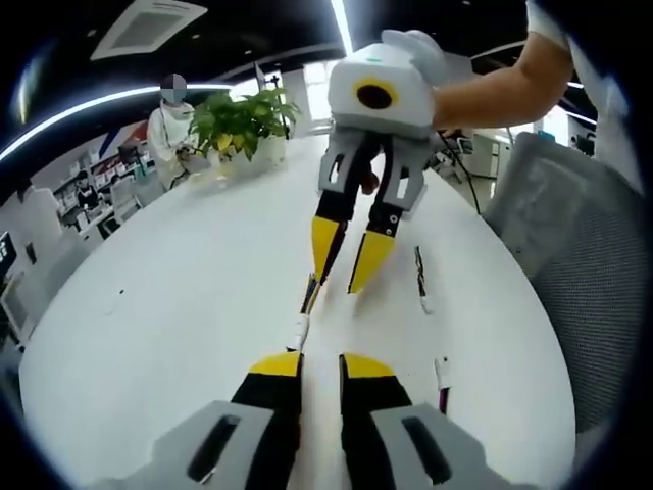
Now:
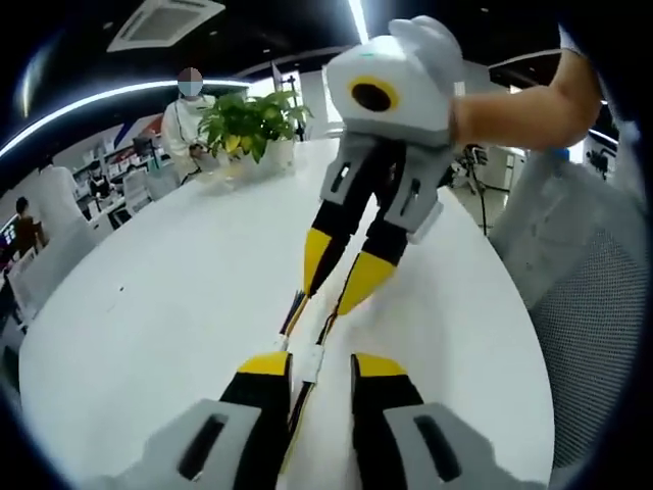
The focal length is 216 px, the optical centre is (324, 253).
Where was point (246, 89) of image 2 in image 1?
[228, 91]
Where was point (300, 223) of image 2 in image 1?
[300, 213]
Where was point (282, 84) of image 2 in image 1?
[265, 84]
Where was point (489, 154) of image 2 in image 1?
[474, 144]
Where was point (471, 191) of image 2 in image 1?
[458, 180]
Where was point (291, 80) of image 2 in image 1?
[274, 79]
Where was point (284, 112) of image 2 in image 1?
[274, 109]
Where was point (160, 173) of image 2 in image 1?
[147, 180]
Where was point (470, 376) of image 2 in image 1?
[485, 338]
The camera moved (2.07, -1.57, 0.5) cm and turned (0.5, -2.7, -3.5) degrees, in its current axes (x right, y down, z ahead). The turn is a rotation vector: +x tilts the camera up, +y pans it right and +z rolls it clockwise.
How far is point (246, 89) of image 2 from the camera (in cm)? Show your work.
Match in image 1: (228, 91)
Lens distortion: too large to triangulate
Depth by eye ≈ 439.9 cm
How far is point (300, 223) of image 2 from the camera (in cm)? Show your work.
Match in image 1: (300, 213)
Lens distortion: small
Without the rotation = (300, 213) rotated by (-0.5, 2.7, 3.5) degrees = (313, 214)
Shift in x = 313 − 300 = 13 px
Pixels from centre = 313 − 324 = -11 px
Depth = (focal length × move right − pixels from centre × move ahead) ÷ shift = (216 × 2.07 − (-11) × 0.5) ÷ 13 = (447.12 − (-5.5)) ÷ 13 = 452.62 ÷ 13 = 34.8 cm
